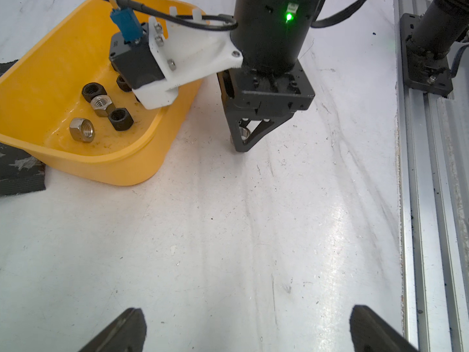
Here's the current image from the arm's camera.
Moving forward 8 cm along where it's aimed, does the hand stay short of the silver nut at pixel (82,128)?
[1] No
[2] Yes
[2] Yes

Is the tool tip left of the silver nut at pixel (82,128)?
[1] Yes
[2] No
[2] No

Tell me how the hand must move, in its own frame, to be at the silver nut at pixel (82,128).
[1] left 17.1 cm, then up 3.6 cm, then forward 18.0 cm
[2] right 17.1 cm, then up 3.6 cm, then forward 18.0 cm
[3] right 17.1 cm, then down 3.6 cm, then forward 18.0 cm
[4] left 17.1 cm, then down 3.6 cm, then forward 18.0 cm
[1] left 17.1 cm, then up 3.6 cm, then forward 18.0 cm

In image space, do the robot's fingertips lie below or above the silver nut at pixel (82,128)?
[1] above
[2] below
[2] below

